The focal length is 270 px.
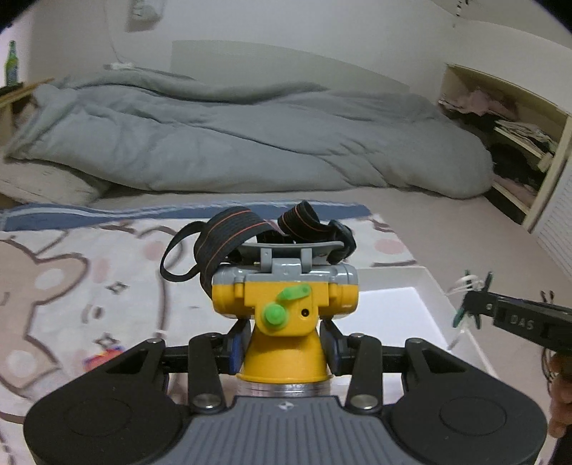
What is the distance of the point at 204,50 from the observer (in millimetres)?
792

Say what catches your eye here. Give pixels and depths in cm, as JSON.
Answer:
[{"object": "woven elastic cloth strap", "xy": [229, 233], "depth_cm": 12.0}]

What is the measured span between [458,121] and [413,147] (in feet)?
2.10

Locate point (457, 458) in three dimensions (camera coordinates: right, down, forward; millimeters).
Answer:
(35, 40, 35)

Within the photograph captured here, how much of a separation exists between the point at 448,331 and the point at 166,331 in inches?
17.47

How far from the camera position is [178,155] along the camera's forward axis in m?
0.58

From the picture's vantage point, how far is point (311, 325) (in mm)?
106

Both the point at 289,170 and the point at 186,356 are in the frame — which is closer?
the point at 186,356

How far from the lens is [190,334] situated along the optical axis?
337 millimetres

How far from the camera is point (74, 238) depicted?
0.41 m

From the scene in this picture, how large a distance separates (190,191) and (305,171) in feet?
1.02

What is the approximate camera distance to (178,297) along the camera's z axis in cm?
37.9

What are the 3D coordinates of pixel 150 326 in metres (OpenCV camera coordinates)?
(-0.190, 0.091, 0.334)

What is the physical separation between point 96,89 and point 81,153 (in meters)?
0.30

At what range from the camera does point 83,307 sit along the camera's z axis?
0.33 m

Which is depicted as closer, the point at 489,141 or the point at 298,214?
the point at 298,214

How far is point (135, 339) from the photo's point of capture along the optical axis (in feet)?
1.02

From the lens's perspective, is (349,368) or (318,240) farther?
(318,240)
